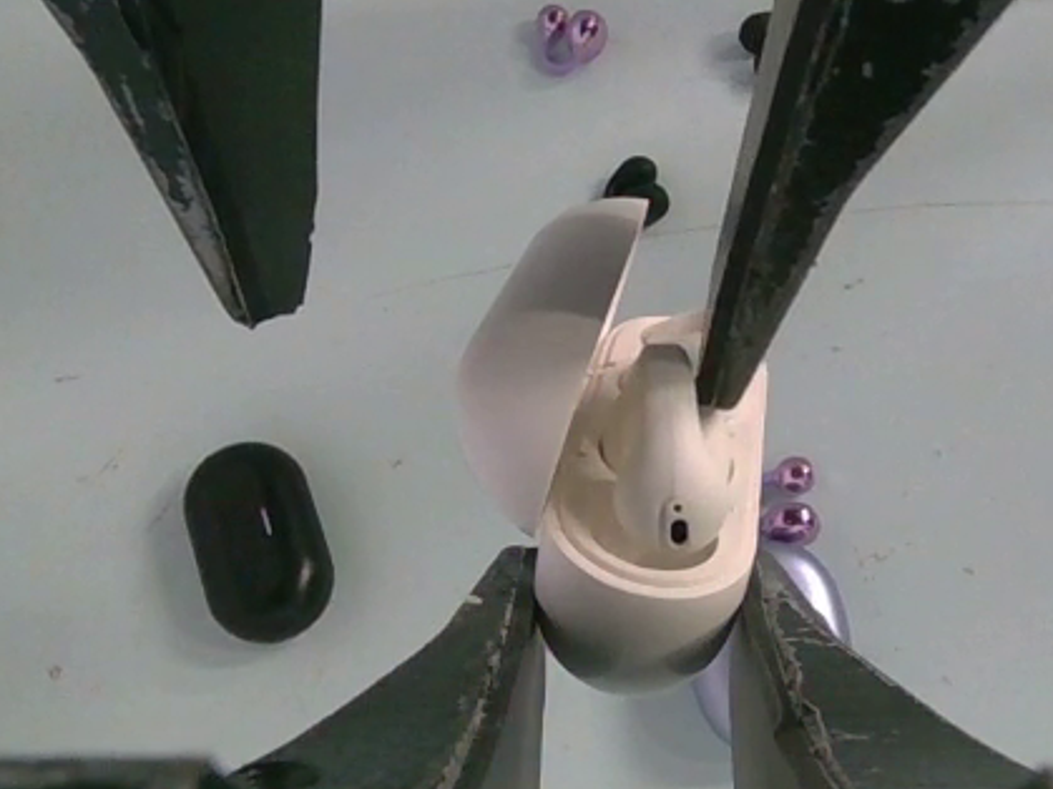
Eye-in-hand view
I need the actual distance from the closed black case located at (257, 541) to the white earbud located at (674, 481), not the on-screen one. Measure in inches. 10.0
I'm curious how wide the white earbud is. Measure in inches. 0.4
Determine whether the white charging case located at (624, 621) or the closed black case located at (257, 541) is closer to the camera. white charging case
